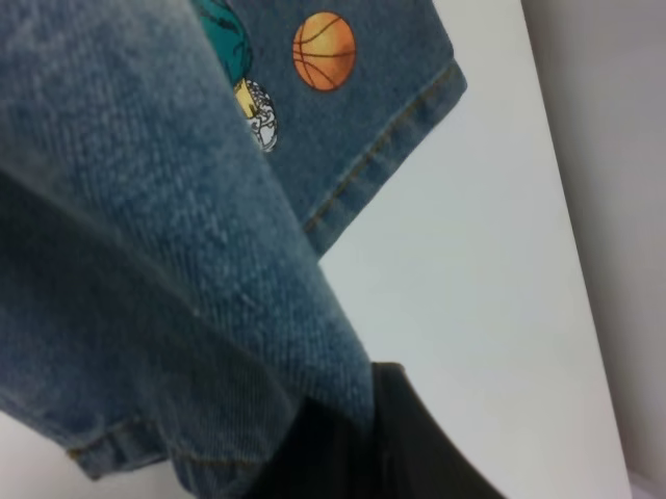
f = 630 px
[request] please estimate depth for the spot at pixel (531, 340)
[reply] 36.2 cm
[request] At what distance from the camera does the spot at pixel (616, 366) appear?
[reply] 42.9 cm
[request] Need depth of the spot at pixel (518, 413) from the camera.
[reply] 36.8 cm
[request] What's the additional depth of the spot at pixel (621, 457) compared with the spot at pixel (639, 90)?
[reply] 15.1 cm
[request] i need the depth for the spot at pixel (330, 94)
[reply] 24.5 cm
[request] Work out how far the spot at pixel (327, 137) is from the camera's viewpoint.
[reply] 24.8 cm
